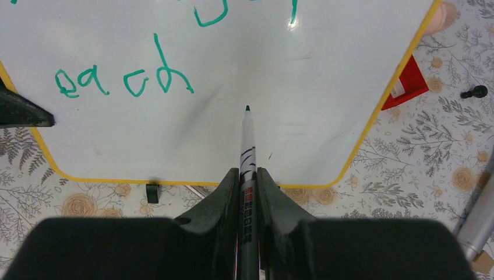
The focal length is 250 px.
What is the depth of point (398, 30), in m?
0.198
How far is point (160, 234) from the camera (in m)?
0.033
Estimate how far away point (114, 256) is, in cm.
3.1
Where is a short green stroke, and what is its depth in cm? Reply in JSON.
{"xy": [203, 24], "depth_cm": 19.4}
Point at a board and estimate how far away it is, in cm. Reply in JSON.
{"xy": [146, 71], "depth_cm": 21.6}
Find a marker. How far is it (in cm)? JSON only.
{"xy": [247, 256], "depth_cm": 9.7}
